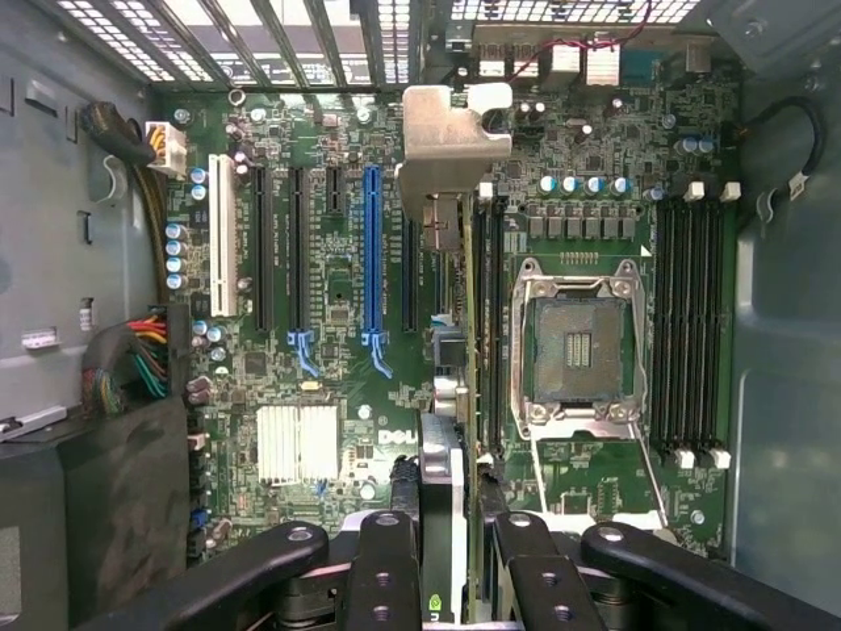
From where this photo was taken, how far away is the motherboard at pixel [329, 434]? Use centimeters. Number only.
29.1

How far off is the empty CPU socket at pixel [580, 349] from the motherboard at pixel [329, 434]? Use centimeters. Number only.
15.0

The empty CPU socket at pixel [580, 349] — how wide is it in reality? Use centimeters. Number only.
7.4

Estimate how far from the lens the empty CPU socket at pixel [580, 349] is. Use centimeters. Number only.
29.4

